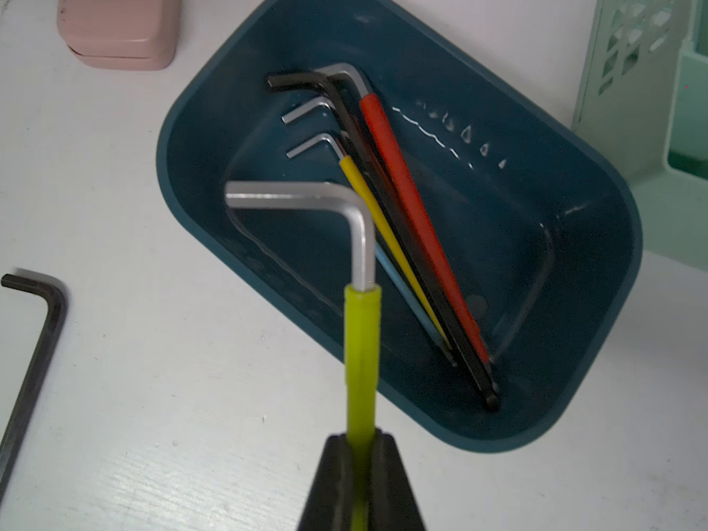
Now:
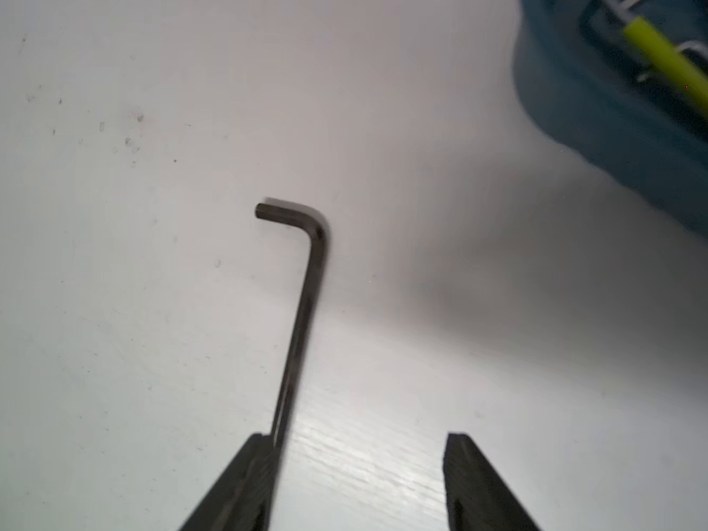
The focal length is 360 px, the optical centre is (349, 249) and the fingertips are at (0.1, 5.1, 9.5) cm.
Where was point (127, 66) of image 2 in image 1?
out of view
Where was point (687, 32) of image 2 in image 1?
[327, 175]
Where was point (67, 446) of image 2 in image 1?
out of view
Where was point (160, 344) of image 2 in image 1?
out of view
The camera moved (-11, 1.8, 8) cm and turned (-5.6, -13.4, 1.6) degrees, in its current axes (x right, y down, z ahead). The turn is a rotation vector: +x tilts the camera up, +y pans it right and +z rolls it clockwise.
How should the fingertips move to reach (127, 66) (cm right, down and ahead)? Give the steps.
In image 1: out of view, so can't triangulate
Depth by eye ≈ 21.7 cm
Right of the camera ≈ -13.4 cm
Down from the camera ≈ -10.3 cm
From the fingertips = (right, down, depth) − fingertips = (-13.4, -10.3, 21.7) − (0.1, 5.1, 9.5) = (-13.5, -15.4, 12.2) cm
Between the fingers? no
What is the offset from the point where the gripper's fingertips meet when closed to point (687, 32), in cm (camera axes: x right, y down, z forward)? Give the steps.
In image 1: (327, 175)
Lens distortion: small
Corrected for the turn = (327, 175) rotated by (5.6, 13.4, -1.6) degrees = (410, 136)
Parallax in x = 410 − 687 = -277 px
Pixels from centre = 410 − 349 = 61 px
Depth = (focal length × move right − pixels from centre × move ahead) ÷ parallax = (360 × (-11) − 61 × 8) ÷ (-277) = (-3960 − 488) ÷ (-277) = -4448 ÷ (-277) = 16.1 cm
Right of the camera ≈ 15.2 cm
Down from the camera ≈ -9.1 cm
From the fingertips = (right, down, depth) − fingertips = (15.2, -9.1, 16.1) − (0.1, 5.1, 9.5) = (15.1, -14.2, 6.6) cm
Between the fingers? no
